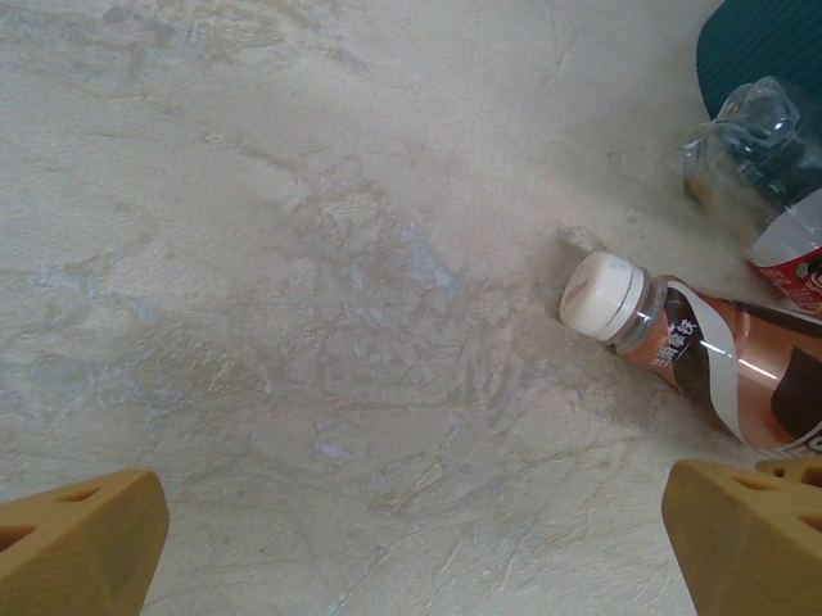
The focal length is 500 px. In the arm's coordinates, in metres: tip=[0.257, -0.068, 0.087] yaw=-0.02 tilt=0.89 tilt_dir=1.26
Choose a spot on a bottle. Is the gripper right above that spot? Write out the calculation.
Bottle: at (746, 359)
Going straight down, the gripper lands at: (333, 495)
Error right in the image ≈ 0.135 m
Error up in the image ≈ 0.045 m
Image right, in the arm's axes = (cos(yaw), sin(yaw)) = (cos(-0.02), sin(-0.02)) = (1.000, -0.020)
Image up, in the arm's axes = (-sin(yaw), cos(yaw)) = (0.020, 1.000)
Move = error right × image right + error up × image up = 0.135 × (1.000, -0.020) + 0.045 × (0.020, 1.000) = (0.136, 0.042) m
New position = tip + move = (0.257, -0.068) + (0.136, 0.042) = (0.393, -0.026) m
Length of the move = √(0.136² + 0.042²) = 0.142 m
Lined up (within 0.02 m)? 0.142 ≥ 0.02, so no
